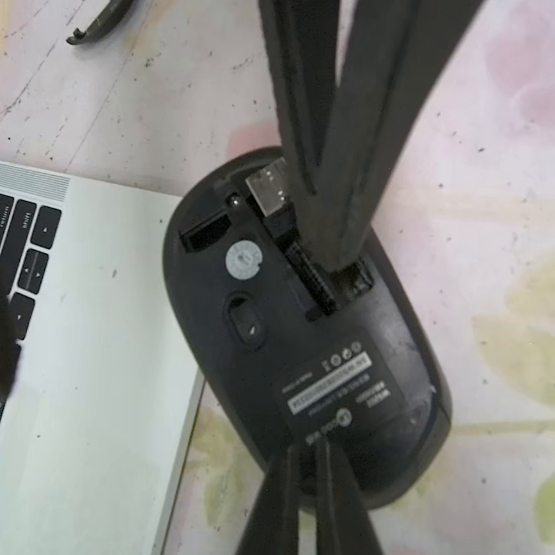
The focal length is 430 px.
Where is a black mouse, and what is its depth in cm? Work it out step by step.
Pixel: (308, 343)
Edges: (208, 382), (401, 286)
Apparent size = √((401 − 208)² + (382 − 286)²) = 216 px
Actual size ≈ 5.6 cm
Distance = focal length × actual size / apparent size = 430 × 5.6 / 216 = 11.1 cm
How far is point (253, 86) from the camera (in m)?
0.171
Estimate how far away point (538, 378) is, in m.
0.112
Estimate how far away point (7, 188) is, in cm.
21.1
